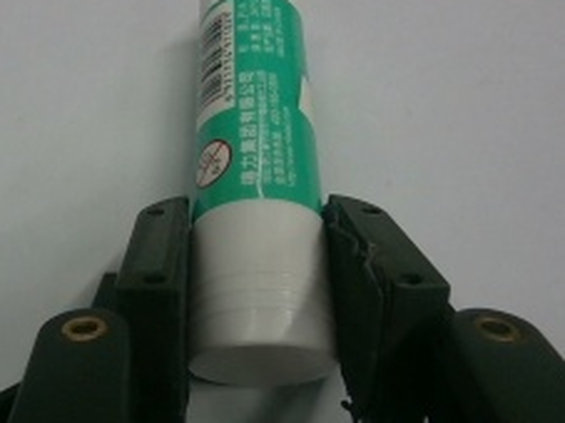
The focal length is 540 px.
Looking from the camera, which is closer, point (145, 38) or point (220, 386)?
point (220, 386)

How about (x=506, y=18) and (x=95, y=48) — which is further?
(x=506, y=18)

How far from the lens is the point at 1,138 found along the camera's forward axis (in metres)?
0.122

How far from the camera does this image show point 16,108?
0.127 metres

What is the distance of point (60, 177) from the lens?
11.9 centimetres

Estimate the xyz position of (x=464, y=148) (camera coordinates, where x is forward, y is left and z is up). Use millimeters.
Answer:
(140, -44, 15)

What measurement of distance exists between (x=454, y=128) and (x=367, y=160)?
0.026m

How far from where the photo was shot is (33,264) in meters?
0.107

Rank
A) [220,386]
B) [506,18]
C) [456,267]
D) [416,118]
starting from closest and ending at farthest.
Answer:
1. [220,386]
2. [456,267]
3. [416,118]
4. [506,18]

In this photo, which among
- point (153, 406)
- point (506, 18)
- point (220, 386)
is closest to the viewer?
point (153, 406)

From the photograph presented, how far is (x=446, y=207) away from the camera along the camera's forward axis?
13.0cm

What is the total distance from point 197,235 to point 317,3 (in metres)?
0.104

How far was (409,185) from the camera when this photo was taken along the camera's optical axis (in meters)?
0.132

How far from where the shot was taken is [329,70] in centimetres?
14.8

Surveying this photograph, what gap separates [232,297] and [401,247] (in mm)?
25

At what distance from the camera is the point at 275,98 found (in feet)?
0.306

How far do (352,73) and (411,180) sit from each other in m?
0.036

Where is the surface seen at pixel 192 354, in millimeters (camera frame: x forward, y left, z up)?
(76, 13, -20)

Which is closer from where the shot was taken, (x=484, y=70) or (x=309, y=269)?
(x=309, y=269)

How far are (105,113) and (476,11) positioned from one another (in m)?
0.113

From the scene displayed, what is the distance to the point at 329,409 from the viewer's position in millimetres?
101

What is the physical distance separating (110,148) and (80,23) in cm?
4.5

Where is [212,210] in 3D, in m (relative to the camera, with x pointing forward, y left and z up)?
(0.083, 0.011, 0.000)
